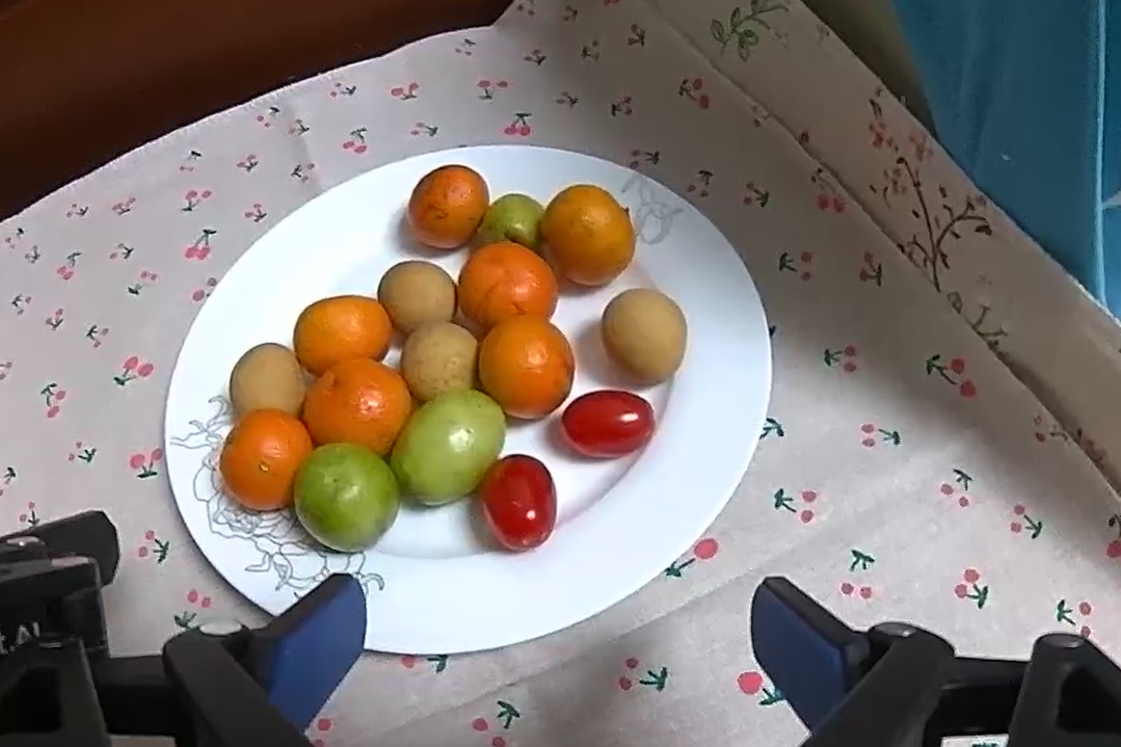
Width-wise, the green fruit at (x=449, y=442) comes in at 0.026m.
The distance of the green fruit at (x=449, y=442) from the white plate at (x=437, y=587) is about 0.041m.
